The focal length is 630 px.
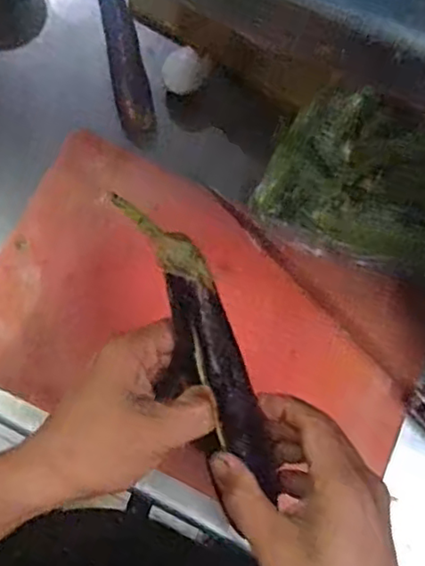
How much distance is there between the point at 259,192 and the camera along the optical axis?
54.3 centimetres

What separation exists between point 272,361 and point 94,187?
0.23m

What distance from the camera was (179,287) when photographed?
1.106 ft

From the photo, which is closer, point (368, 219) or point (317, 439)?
point (317, 439)

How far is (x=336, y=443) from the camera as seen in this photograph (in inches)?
13.43

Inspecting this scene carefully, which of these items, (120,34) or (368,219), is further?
(120,34)

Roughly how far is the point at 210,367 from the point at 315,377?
24.6cm

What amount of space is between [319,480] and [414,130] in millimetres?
294

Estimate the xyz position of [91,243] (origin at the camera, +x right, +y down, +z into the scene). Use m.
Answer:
(-0.107, -0.035, 0.550)

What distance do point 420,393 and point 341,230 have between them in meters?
0.14

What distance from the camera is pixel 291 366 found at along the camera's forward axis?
1.911 feet

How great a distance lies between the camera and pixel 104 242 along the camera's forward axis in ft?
1.82

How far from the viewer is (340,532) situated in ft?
1.07

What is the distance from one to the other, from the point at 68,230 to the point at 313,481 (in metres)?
0.31

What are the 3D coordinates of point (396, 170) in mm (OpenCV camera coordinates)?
(144, -90, 509)

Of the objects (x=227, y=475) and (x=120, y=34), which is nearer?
(x=227, y=475)

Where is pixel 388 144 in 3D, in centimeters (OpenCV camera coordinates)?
(13.8, -11.0, 50.7)

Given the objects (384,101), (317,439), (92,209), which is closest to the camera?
(317,439)

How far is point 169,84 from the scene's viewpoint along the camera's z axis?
0.57 metres

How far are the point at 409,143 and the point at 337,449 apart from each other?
10.62 inches

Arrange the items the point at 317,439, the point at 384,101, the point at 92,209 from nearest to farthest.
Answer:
1. the point at 317,439
2. the point at 384,101
3. the point at 92,209

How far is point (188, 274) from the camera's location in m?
0.33

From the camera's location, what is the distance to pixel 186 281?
0.33m
